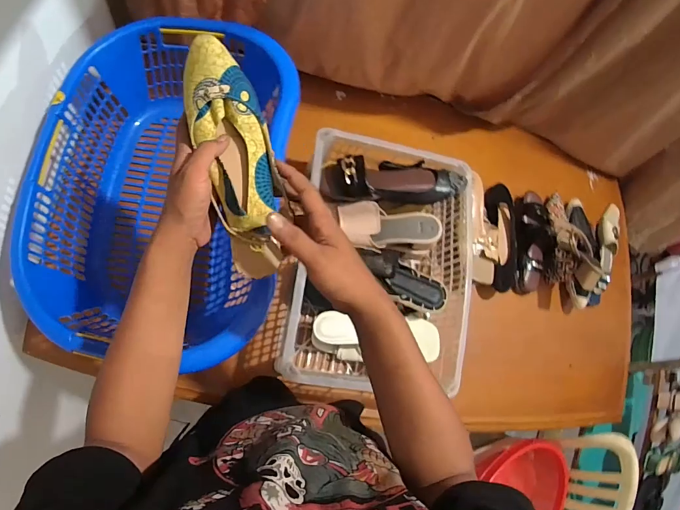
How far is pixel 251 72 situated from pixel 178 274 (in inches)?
17.79

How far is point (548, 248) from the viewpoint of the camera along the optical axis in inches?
35.67

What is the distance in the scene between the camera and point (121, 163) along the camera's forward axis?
71.4 cm

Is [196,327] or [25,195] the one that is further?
[196,327]

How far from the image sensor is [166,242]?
14.42 inches

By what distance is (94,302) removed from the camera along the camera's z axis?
626 mm

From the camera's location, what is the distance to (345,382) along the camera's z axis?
634 millimetres

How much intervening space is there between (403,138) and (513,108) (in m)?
0.299

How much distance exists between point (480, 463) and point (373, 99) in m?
0.985

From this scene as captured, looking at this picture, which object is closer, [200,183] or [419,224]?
[200,183]

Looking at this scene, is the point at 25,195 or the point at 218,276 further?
the point at 218,276

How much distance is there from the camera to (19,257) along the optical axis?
0.444 metres

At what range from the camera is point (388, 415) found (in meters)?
0.410

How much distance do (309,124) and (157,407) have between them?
2.364 feet

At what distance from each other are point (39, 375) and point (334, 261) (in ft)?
2.691

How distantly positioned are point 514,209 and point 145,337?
0.842 m

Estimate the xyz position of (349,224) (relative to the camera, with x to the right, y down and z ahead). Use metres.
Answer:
(0.019, -0.057, 0.753)

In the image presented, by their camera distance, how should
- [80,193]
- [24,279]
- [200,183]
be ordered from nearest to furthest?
[200,183] < [24,279] < [80,193]

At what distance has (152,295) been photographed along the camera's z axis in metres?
0.360

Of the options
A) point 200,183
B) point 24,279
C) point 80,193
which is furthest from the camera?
point 80,193

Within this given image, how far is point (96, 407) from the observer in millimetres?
335

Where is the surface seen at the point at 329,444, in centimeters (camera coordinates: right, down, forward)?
(-0.3, 19.5, 38.5)

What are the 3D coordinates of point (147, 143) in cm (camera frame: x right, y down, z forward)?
(-39.5, -23.6, 74.7)
